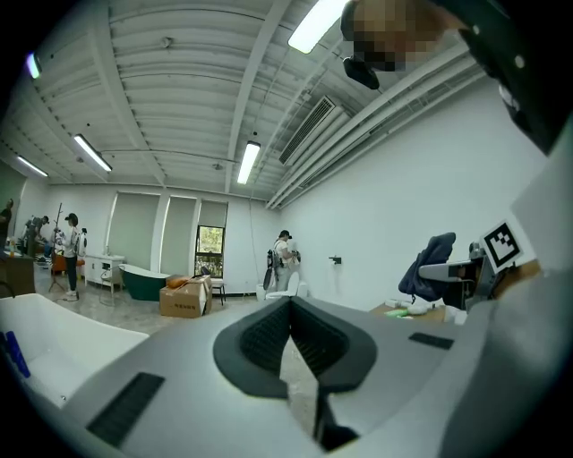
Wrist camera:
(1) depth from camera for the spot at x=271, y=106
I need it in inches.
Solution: 50.6 inches
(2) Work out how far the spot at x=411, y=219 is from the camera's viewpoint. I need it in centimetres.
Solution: 103.0 centimetres
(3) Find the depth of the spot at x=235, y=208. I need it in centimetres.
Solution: 346.2 centimetres
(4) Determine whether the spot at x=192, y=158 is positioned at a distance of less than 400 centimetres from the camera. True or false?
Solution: true
